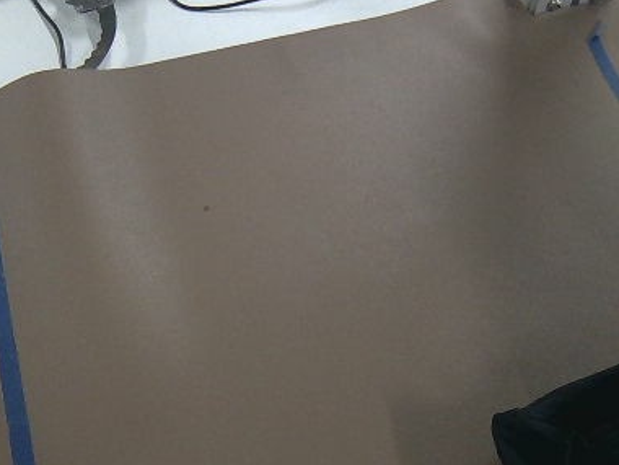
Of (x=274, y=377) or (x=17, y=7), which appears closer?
(x=274, y=377)

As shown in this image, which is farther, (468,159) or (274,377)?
(468,159)

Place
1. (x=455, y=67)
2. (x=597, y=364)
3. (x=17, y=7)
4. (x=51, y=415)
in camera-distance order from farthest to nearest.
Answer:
1. (x=17, y=7)
2. (x=455, y=67)
3. (x=597, y=364)
4. (x=51, y=415)

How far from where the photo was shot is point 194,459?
0.357 meters

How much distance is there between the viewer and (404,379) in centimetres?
38.6

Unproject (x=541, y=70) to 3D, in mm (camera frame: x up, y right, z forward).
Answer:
(103, 149, 503)

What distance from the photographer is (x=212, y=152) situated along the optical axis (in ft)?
1.488

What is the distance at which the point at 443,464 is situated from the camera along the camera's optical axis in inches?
14.35

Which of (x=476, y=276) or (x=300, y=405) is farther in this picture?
(x=476, y=276)

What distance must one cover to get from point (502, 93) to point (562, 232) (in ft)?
0.342

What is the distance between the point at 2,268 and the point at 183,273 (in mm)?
97

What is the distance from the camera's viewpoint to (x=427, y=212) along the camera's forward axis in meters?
0.441

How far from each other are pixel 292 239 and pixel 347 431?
0.374ft

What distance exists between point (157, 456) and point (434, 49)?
312 millimetres

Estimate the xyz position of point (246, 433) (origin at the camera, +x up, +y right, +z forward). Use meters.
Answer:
(-0.098, -0.031, 0.365)

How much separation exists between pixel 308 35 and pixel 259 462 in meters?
0.283

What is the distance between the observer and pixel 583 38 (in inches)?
20.45

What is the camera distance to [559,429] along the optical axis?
35.3 cm

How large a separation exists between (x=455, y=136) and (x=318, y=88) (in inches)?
3.54

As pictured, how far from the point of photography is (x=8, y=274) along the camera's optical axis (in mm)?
402

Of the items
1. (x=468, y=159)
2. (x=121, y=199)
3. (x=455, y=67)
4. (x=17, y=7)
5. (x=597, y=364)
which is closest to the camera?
(x=597, y=364)

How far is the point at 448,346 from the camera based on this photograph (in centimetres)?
39.7

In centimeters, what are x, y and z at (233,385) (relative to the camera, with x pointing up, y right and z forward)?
(-7.7, -3.8, 37.8)
